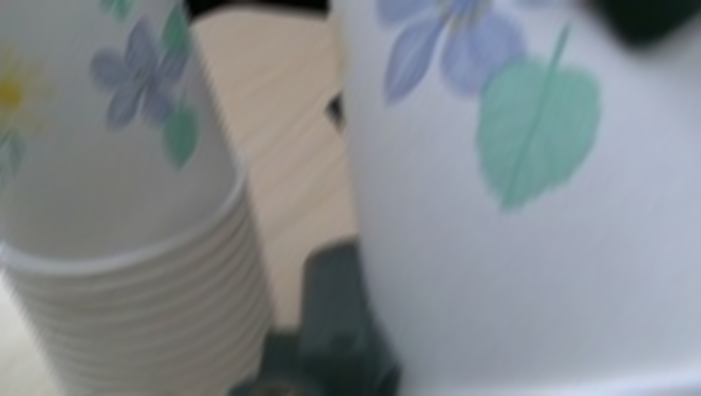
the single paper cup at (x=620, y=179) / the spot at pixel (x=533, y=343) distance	19 mm
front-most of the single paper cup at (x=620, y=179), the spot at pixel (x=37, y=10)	The single paper cup at (x=620, y=179)
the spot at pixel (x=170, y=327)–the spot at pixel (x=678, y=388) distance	136 mm
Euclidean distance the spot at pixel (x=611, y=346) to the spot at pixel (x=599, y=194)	15 mm
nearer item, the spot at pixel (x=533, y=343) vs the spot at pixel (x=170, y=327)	The spot at pixel (x=533, y=343)
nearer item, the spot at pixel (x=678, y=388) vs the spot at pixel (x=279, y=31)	The spot at pixel (x=678, y=388)
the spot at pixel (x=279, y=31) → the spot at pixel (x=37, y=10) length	488 mm
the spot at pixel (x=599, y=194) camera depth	66 mm
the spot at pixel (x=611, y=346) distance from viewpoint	65 mm
